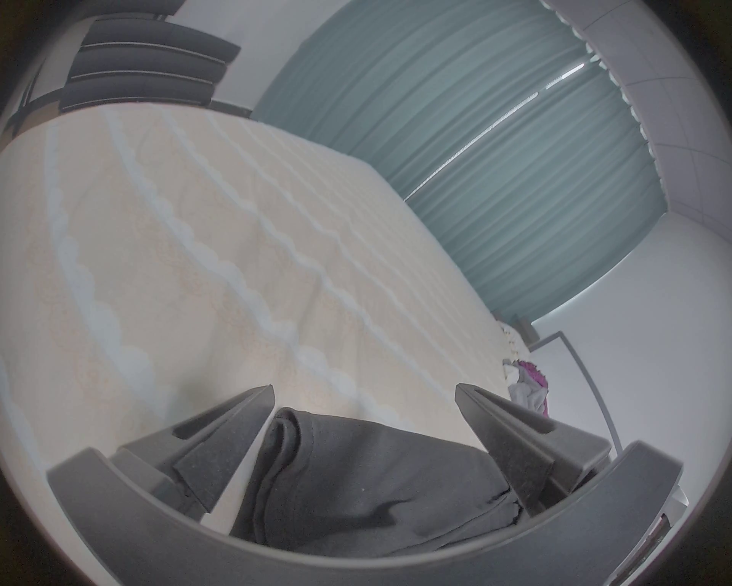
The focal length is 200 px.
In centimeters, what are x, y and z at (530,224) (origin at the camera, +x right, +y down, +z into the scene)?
(134.5, -55.6, 126.3)

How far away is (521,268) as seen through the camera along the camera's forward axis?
1438mm

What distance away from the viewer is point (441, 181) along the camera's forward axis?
1.285m

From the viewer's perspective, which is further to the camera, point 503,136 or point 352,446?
point 503,136

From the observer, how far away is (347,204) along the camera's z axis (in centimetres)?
36.1

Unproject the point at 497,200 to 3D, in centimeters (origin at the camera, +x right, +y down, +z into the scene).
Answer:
(101.2, -71.0, 125.1)

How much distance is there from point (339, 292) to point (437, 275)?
0.435m

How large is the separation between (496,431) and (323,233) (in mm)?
245

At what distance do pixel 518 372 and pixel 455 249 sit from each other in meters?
1.120

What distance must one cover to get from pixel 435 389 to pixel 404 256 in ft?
0.936

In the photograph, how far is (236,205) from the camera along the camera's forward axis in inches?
6.26

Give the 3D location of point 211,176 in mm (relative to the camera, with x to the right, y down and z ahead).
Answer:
(-157, -119, 151)

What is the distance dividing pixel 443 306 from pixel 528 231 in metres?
1.529

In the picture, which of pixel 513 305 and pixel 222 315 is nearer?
pixel 222 315

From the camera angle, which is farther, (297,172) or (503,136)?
(503,136)

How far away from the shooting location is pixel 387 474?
0.112m

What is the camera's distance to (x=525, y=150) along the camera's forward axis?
101.3cm

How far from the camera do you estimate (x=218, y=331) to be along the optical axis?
96mm

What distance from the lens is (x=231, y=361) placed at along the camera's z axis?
0.093 m

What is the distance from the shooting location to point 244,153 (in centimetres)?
21.3

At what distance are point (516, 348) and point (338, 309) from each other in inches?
59.19

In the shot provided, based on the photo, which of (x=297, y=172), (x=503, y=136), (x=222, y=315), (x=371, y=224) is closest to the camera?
(x=222, y=315)

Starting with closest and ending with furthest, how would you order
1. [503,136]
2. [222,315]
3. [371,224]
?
[222,315] < [371,224] < [503,136]
